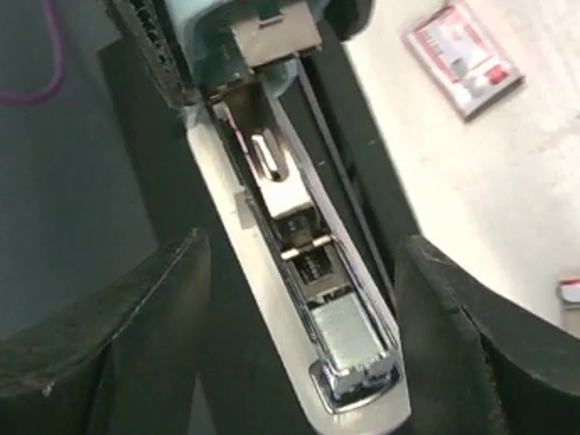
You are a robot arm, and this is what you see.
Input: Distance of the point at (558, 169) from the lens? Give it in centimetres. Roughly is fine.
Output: 36 centimetres
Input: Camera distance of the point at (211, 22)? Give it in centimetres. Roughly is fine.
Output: 10 centimetres
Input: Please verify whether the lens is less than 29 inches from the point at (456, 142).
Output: yes
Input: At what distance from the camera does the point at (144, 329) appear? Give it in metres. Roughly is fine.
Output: 0.09 metres
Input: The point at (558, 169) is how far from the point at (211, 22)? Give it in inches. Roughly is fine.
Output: 12 inches
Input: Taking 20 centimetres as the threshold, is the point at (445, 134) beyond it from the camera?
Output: yes
